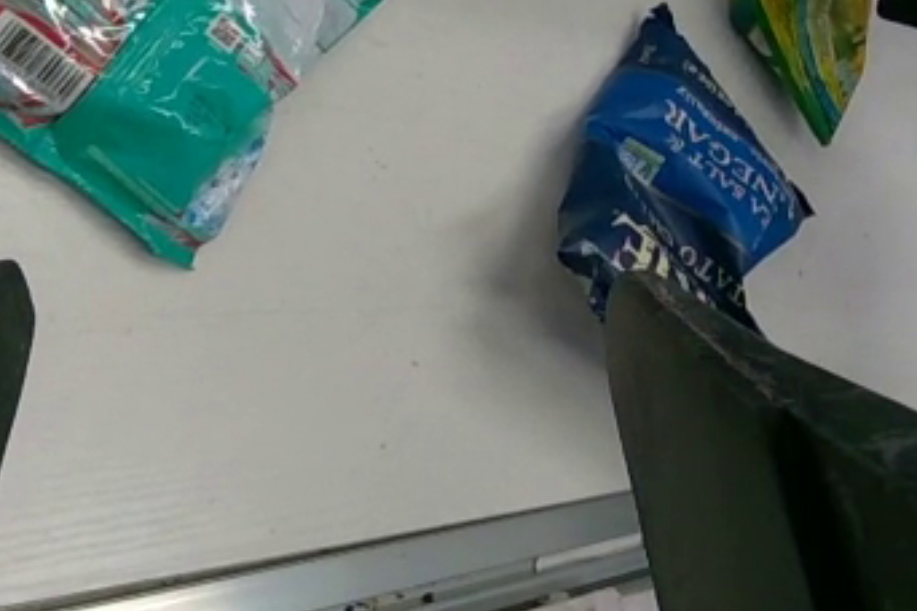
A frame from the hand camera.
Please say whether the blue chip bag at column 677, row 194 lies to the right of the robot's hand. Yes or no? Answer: Yes.
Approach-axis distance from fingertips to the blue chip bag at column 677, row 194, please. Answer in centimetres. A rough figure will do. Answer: 23 cm.
